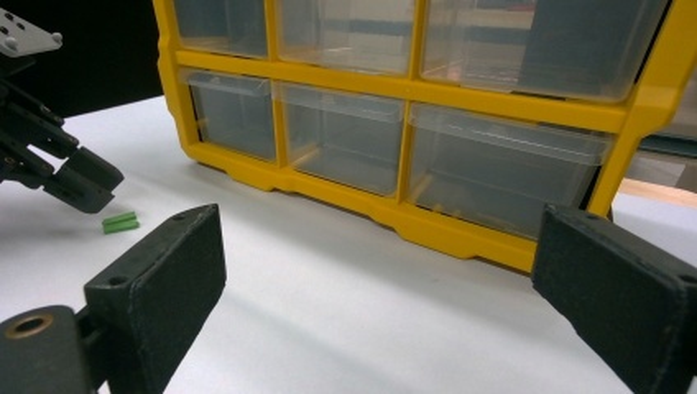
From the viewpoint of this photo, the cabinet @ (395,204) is 28 cm away.
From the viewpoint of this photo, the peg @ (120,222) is 29 cm away.
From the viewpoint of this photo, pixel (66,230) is 29 cm away.
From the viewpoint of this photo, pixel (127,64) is 91 cm away.
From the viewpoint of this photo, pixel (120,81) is 91 cm away.
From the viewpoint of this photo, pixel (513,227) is 25 cm away.
